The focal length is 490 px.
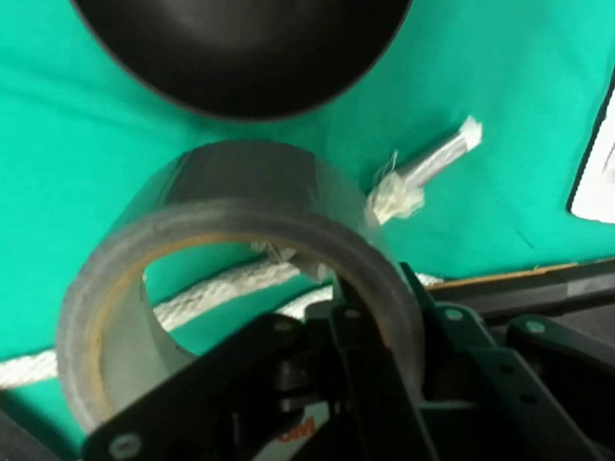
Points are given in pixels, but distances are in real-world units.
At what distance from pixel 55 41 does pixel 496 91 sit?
269 millimetres

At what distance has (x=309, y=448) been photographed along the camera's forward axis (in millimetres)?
86

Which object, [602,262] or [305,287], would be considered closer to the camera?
[305,287]

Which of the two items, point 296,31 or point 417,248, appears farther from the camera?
point 417,248

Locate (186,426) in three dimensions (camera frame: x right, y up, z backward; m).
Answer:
(-0.022, -0.035, -0.087)

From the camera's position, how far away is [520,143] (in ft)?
1.122

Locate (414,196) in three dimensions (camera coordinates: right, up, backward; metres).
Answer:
(0.070, 0.023, -0.324)

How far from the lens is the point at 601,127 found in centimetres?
35.1

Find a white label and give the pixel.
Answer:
[294, 435]

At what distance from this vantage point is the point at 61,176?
0.927ft

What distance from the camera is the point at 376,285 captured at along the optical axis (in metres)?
0.124

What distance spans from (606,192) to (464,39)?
0.524 ft

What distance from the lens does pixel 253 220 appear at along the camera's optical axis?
11.5cm

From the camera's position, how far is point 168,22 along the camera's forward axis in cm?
25.8

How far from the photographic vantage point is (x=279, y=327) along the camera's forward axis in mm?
121

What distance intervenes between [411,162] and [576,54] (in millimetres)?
131

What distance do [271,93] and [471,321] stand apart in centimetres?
17.1

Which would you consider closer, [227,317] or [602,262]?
[227,317]
